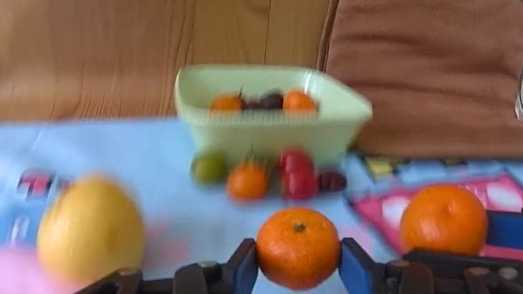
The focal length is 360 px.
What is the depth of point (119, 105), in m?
0.380
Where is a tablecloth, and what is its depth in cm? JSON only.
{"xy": [178, 149], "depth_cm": 31.9}
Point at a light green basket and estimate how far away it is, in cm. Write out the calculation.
Position in the image: (270, 130)
Opposite edges: (176, 112), (370, 118)
Size in pixels = √((370 − 176)² + (118 − 112)²) = 194 px
True size ≈ 16.3 cm
Distance = focal length × true size ÷ size in pixels = 360 × 16.3 ÷ 194 = 30.2 cm
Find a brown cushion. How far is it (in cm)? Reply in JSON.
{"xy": [431, 57], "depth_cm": 46.8}
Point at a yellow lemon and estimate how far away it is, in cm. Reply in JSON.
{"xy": [91, 230], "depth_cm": 14.8}
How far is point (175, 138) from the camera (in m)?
0.338
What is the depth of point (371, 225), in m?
0.259
